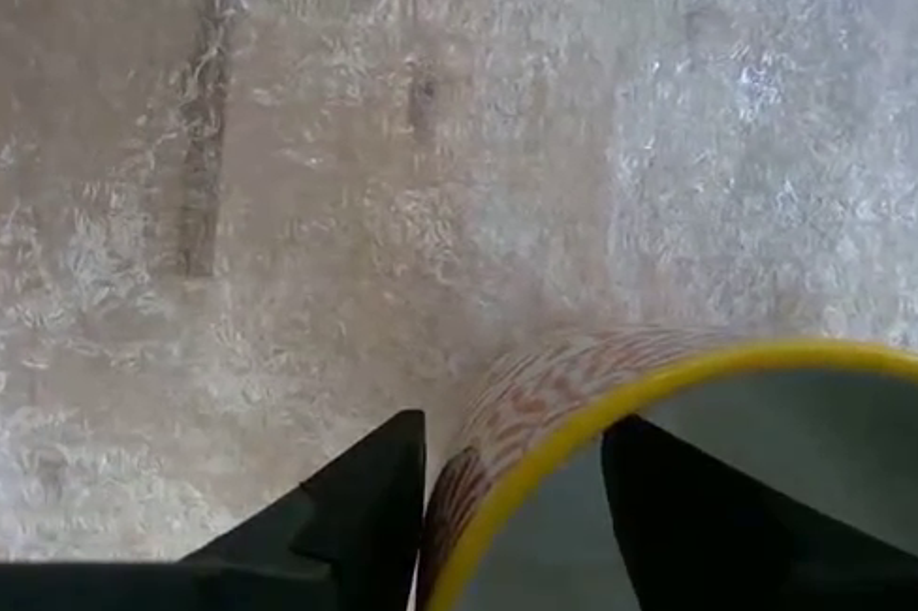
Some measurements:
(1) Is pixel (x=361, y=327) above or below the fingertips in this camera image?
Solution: Above.
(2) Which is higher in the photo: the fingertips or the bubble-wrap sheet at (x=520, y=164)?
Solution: The bubble-wrap sheet at (x=520, y=164).
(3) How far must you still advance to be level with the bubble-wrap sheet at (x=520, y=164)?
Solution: 2.3 inches.
